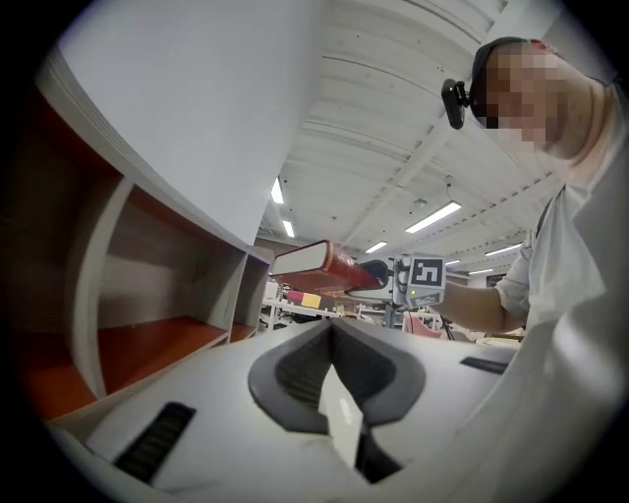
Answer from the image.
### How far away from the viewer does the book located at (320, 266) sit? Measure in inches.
8.7 in

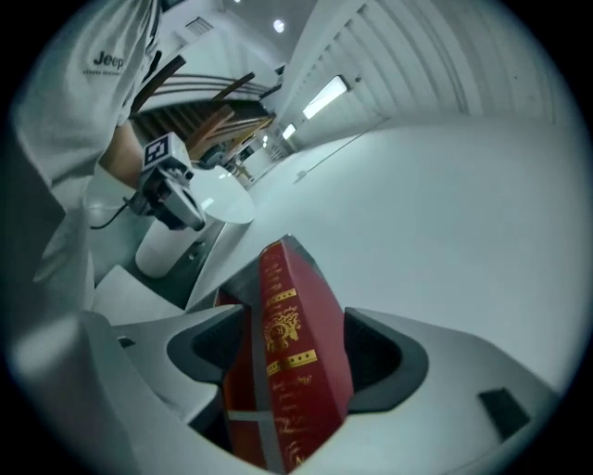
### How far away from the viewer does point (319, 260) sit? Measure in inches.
16.8 in

